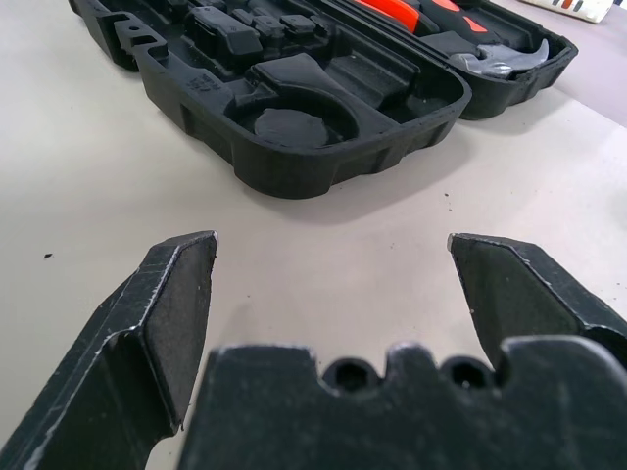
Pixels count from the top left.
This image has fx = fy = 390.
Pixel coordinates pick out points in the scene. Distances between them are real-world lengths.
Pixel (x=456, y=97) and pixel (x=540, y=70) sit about 9.3 cm from each other.
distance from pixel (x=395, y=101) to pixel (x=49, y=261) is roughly 18.6 cm
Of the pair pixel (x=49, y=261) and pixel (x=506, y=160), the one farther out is pixel (x=506, y=160).
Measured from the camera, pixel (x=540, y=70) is 25.3 cm away.
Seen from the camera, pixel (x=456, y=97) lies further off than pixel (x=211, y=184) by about 4.2 cm.
